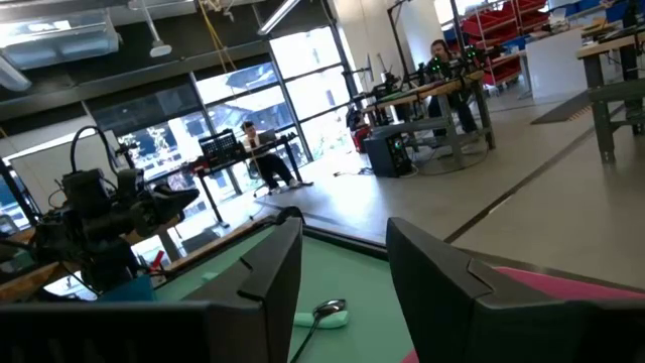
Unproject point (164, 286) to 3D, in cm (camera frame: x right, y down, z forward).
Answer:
(-33.7, 22.7, 70.9)

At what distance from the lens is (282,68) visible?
518.6cm

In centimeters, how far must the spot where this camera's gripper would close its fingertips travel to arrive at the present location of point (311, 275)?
44.7

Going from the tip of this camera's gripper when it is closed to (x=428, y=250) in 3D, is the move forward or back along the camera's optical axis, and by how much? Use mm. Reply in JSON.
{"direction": "back", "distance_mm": 29}

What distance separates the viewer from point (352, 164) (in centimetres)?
475.7

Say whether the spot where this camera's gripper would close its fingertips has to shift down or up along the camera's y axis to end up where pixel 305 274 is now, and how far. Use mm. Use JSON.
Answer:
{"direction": "down", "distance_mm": 135}

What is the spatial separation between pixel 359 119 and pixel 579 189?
3.679 meters

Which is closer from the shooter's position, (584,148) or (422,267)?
(422,267)

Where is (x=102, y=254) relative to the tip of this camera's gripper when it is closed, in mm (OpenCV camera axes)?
(-386, 107, 453)

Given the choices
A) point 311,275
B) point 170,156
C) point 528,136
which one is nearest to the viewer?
point 311,275

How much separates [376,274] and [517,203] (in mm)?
2184

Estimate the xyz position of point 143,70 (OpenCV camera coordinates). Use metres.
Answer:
(-2.434, -1.534, 4.504)

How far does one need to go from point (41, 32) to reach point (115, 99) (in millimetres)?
1081

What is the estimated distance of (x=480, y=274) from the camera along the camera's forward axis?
0.221ft

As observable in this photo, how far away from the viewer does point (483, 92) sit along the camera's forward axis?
352.8 centimetres

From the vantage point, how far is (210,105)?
4875 mm

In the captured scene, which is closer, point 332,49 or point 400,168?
point 400,168

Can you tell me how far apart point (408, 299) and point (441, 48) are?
164.53 inches

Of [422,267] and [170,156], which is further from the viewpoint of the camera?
[170,156]

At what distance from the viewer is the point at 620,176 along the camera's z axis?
2.104 m

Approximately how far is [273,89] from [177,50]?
145.2cm

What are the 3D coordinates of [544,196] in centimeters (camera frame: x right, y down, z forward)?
(151.6, 9.8, 221.1)

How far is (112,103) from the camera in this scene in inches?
173.31

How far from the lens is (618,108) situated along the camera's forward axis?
2.434m

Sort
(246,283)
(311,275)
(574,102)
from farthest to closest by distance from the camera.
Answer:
(574,102)
(311,275)
(246,283)

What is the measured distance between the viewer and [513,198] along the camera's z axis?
2.331 meters

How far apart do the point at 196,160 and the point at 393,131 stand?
2540 mm
